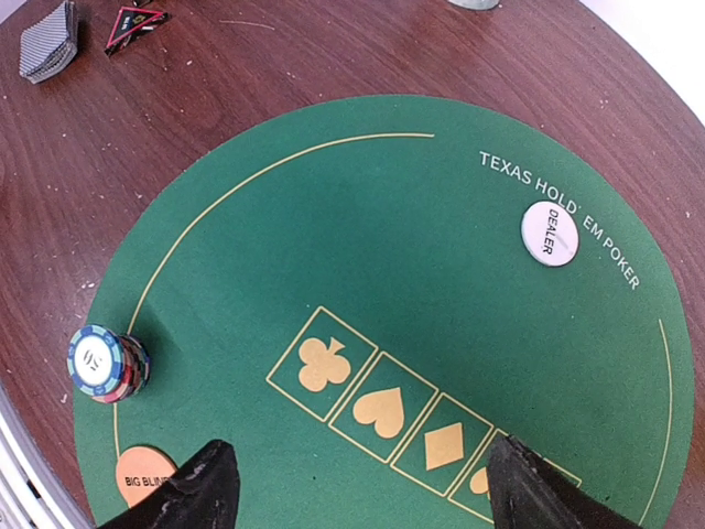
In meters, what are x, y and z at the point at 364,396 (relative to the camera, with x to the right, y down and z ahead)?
(0.004, 0.078, 0.210)

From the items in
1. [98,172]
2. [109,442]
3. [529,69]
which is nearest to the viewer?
[109,442]

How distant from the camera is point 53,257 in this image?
21.6 cm

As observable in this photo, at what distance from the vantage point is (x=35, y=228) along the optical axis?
0.22 meters

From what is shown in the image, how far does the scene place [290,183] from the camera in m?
0.24

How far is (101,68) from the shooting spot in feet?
0.84

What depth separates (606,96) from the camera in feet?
0.94

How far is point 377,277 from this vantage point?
0.744ft

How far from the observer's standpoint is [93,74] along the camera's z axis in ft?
0.84

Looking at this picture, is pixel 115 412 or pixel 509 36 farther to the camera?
pixel 509 36

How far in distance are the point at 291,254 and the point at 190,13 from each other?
0.26 meters

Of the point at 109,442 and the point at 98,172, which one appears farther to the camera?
the point at 98,172

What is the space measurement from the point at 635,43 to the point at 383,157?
0.38 m

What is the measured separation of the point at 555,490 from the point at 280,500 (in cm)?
18.4

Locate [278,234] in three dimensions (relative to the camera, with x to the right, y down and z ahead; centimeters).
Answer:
(-4.9, -1.7, 22.9)

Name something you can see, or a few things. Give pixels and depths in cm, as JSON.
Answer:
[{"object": "orange button", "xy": [143, 474], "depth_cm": 18.2}, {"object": "green mat", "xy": [364, 209], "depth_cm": 23.6}, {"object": "white dealer button", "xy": [550, 234], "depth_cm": 23.8}]

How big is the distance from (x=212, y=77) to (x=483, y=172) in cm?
22.0

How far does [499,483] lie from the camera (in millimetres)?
86
